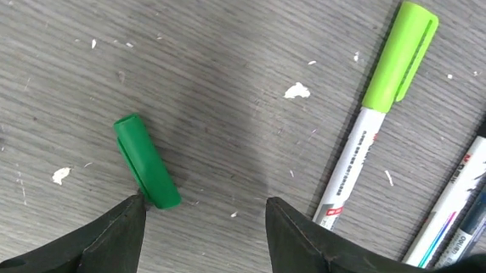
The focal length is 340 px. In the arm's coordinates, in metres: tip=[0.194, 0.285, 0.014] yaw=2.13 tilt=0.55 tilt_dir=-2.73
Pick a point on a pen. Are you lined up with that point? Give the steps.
Pen: at (464, 181)
Going straight down, the gripper lands at: (203, 198)
Gap right in the picture ≈ 0.122 m
Gap up in the picture ≈ 0.008 m
Picture right, in the arm's axes = (cos(yaw), sin(yaw)) = (cos(2.13), sin(2.13)) = (-0.531, 0.848)
Picture up, in the arm's axes = (-sin(yaw), cos(yaw)) = (-0.848, -0.531)
Move = gap right · picture right + gap up · picture up = 0.122 · (-0.531, 0.848) + 0.008 · (-0.848, -0.531) = (-0.072, 0.099) m
Goal = tip + move = (0.194, 0.285) + (-0.072, 0.099) = (0.122, 0.384) m
Distance to move = √((-0.072)² + 0.099²) = 0.122 m
Lined up (within 0.02 m)? 0.122 ≥ 0.02, so no
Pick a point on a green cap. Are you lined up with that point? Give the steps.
Green cap: at (415, 24)
Going straight down, the gripper lands at: (203, 198)
Gap right in the picture ≈ 0.079 m
Gap up in the picture ≈ 0.075 m
Picture right, in the arm's axes = (cos(yaw), sin(yaw)) = (cos(2.13), sin(2.13)) = (-0.531, 0.848)
Picture up, in the arm's axes = (-sin(yaw), cos(yaw)) = (-0.848, -0.531)
Move = gap right · picture right + gap up · picture up = 0.079 · (-0.531, 0.848) + 0.075 · (-0.848, -0.531) = (-0.106, 0.027) m
Goal = tip + move = (0.194, 0.285) + (-0.106, 0.027) = (0.088, 0.312) m
Distance to move = √((-0.106)² + 0.027²) = 0.109 m
Lined up (within 0.02 m)? 0.109 ≥ 0.02, so no
